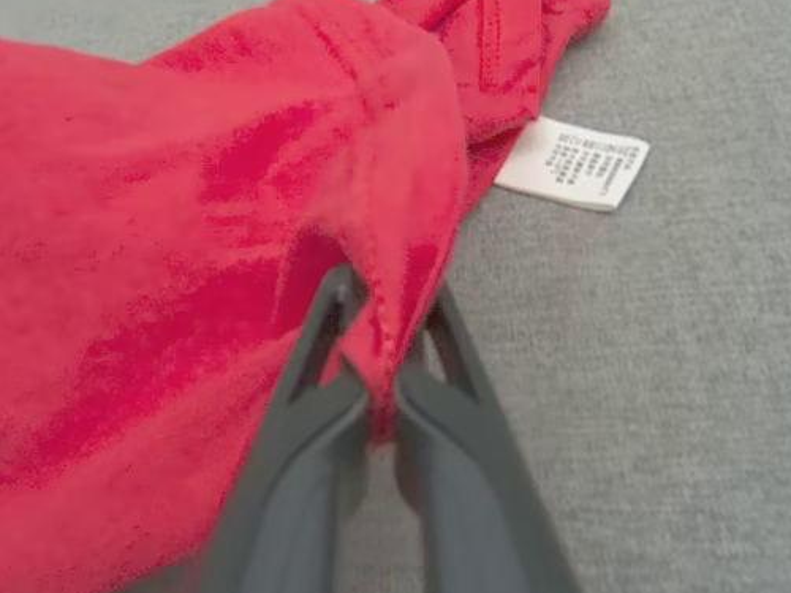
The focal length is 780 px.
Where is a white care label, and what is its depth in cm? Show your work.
Position in the image: (573, 162)
Endpoints: (511, 150), (634, 179)
Size in pixels = √((634 - 511)² + (179 - 150)²) = 126 px
Real size ≈ 3.1 cm
Distance from the camera = focal length · real size / size in pixels = 780 · 3.1 / 126 = 19.2 cm
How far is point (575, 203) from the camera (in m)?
0.187
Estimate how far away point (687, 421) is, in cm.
14.6
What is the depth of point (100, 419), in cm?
13.7
